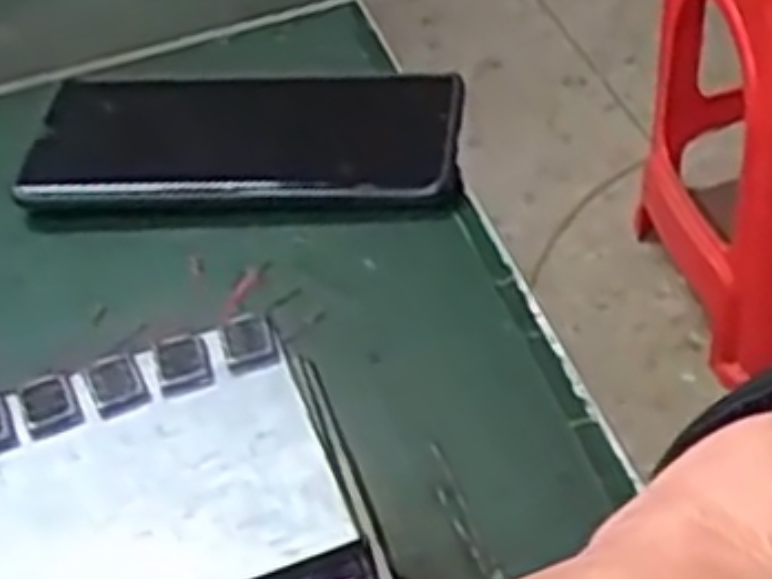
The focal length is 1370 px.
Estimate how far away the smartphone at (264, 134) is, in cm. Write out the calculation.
Edge pixels: (32, 143), (457, 140)
Real size across the line of sight ≈ 16.5 cm
Size in pixels = √((457 − 32)² + (143 − 140)²) = 425 px
Depth = focal length × real size / size in pixels = 1370 × 16.5 / 425 = 53.2 cm
